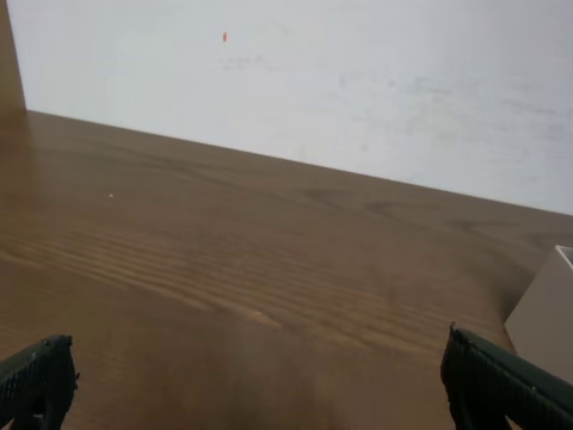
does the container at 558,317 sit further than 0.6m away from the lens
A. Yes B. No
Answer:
B.
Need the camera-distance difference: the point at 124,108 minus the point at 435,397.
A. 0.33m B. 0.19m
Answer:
A.
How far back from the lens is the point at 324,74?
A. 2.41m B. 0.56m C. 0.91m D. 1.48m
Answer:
B.
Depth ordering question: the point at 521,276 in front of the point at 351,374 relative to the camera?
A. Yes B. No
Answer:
B.
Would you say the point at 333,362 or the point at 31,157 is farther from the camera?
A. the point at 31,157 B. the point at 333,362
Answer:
A.
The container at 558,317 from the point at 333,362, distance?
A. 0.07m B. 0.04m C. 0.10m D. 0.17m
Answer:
D.
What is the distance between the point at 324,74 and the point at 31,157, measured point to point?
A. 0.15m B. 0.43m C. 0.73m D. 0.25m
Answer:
B.
